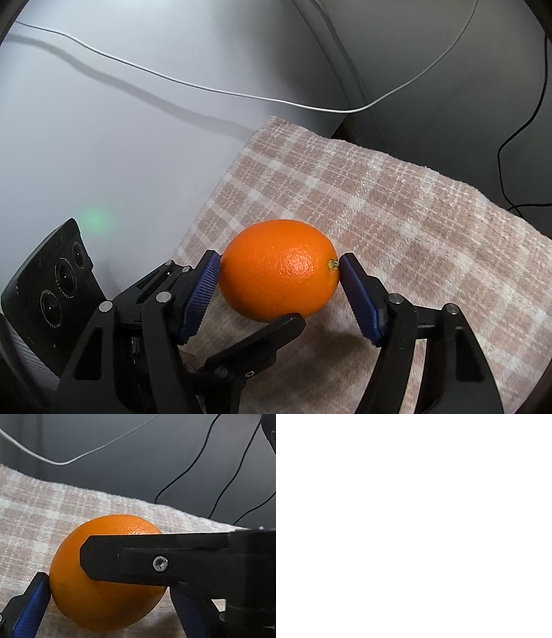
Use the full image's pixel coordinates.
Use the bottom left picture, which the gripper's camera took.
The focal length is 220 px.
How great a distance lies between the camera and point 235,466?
1.223 feet

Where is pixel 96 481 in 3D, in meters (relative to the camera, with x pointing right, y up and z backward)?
(-0.078, 0.084, -0.396)

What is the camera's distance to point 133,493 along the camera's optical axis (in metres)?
0.415

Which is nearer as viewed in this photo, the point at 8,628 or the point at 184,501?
the point at 8,628

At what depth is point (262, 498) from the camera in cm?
42.8

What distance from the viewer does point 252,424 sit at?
0.308 m

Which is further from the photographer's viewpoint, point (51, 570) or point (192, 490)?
point (192, 490)

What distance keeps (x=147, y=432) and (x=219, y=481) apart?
0.172m

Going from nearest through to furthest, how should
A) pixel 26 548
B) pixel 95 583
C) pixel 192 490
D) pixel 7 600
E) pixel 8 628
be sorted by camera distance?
pixel 8 628, pixel 95 583, pixel 7 600, pixel 26 548, pixel 192 490

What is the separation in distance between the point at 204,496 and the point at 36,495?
32.9 cm

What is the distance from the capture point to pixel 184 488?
408mm

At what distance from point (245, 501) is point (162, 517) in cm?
28.9

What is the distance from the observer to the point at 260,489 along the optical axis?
41.0 centimetres

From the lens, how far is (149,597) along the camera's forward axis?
102mm

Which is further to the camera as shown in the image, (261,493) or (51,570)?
(261,493)

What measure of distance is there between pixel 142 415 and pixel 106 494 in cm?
16.3

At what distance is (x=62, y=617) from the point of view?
5.21 inches

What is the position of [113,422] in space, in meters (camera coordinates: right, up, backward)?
(-0.036, 0.167, -0.315)

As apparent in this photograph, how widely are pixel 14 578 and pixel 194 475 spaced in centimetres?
34.6

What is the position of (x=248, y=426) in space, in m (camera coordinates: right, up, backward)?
(0.199, 0.169, -0.313)

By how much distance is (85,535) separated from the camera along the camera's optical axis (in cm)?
10.6

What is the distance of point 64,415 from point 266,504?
0.462 m

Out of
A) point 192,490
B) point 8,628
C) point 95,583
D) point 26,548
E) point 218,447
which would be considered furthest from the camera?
point 192,490
